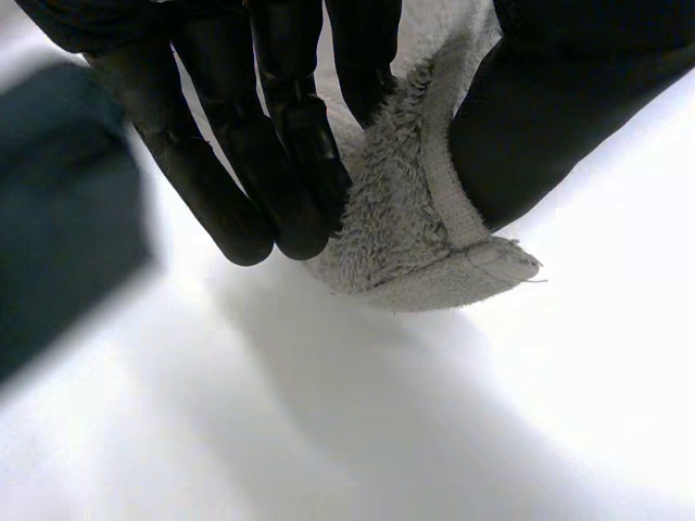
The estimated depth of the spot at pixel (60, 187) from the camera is 27.5 cm.
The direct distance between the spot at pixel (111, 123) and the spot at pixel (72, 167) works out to 4.0 cm.
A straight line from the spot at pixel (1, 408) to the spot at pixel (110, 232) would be 11.2 cm long.
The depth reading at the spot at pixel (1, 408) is 23.3 cm.
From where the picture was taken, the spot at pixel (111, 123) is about 29.0 cm away.
